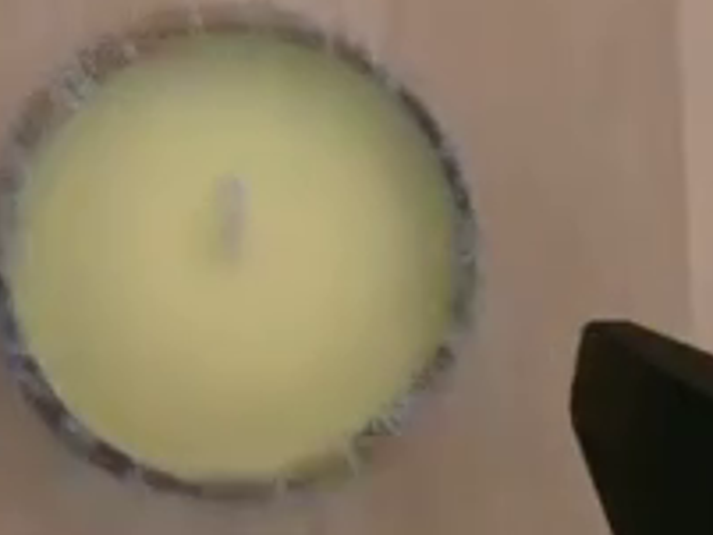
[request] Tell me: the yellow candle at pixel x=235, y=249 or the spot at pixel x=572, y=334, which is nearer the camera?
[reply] The yellow candle at pixel x=235, y=249.
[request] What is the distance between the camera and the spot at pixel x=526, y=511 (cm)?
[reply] 18.3 centimeters.
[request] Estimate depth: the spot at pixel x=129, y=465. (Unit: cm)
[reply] 13.7 centimeters.
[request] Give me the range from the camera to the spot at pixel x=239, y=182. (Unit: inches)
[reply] 5.8 inches.
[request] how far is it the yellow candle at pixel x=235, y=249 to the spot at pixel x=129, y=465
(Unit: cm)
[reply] 3.0 centimeters.
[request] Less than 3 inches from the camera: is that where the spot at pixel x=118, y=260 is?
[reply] No.
